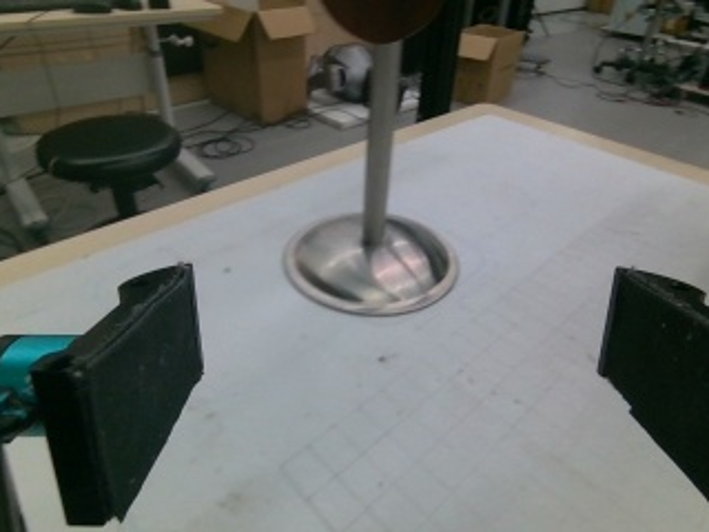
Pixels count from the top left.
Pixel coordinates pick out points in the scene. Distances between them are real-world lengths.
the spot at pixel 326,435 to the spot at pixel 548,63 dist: 404 cm.
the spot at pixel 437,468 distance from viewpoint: 26 cm.
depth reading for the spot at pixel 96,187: 110 cm.
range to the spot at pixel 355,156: 59 cm.
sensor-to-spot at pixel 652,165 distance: 65 cm.
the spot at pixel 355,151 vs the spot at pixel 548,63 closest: The spot at pixel 355,151.
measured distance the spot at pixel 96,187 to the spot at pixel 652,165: 110 cm.
